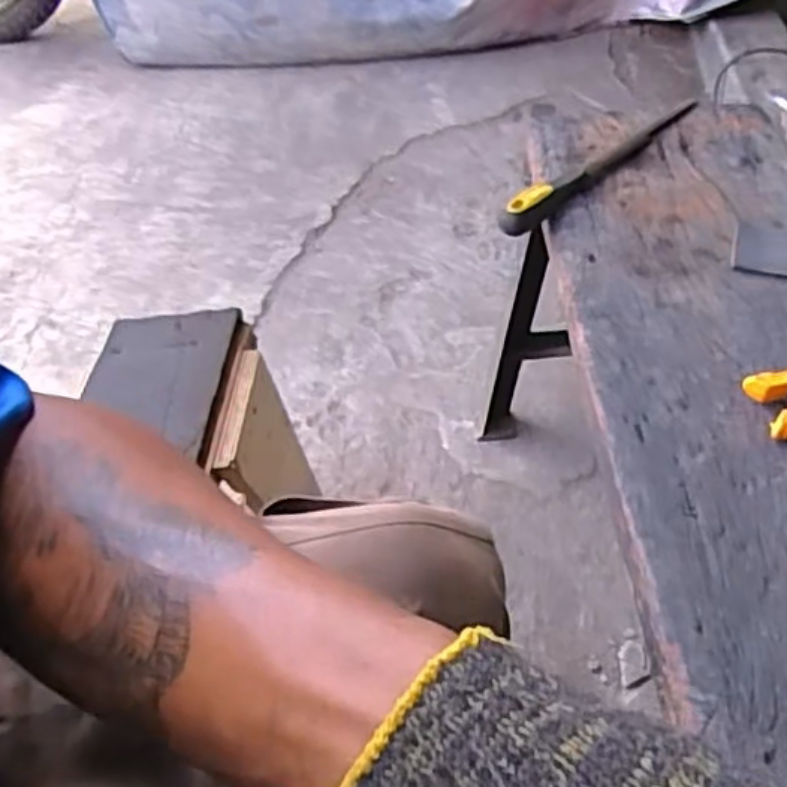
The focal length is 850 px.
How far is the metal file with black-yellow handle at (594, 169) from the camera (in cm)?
80.5
